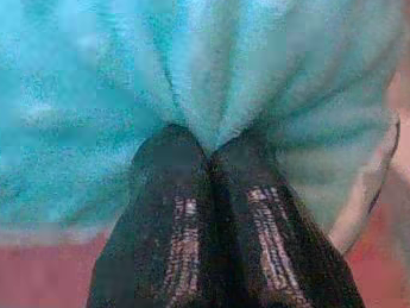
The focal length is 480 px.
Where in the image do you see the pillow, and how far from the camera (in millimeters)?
(77, 20), 89 millimeters

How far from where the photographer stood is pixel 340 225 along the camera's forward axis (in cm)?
11.4

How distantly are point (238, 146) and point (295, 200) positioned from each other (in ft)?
0.061

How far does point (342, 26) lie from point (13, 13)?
0.214 feet

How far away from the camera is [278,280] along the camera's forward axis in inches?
2.47

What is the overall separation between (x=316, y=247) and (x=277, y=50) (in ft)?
0.133

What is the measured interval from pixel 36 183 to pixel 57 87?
2.5 centimetres

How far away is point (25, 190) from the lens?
0.354 ft

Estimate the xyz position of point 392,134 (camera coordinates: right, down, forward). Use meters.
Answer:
(0.046, -0.005, 0.121)

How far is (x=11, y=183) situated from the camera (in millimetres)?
107

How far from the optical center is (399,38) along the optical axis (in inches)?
4.43

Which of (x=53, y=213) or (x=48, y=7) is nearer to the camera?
(x=48, y=7)

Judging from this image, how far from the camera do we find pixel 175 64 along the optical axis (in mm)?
90

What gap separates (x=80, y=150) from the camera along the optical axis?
10.4cm

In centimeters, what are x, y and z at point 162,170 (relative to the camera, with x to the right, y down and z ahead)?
(-0.7, 0.3, 7.5)

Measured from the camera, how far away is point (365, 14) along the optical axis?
10.0cm

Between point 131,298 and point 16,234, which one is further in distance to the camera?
point 16,234

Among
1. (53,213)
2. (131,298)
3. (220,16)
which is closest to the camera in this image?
(131,298)
